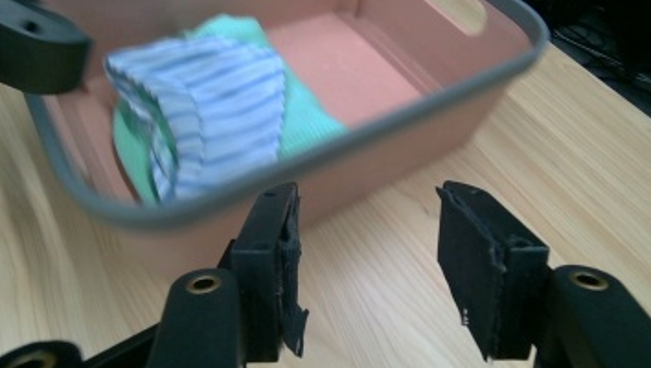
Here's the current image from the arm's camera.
Input: Depth reading at the spot at <331, 103>? Roughly is fine. Tell me briefly.
Output: I'd estimate 31 cm.
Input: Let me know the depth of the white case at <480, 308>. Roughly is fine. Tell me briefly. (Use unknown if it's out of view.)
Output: unknown
Input: Locate any cloth with one point. (Use unknown if it's out of view.)
Output: <197, 103>
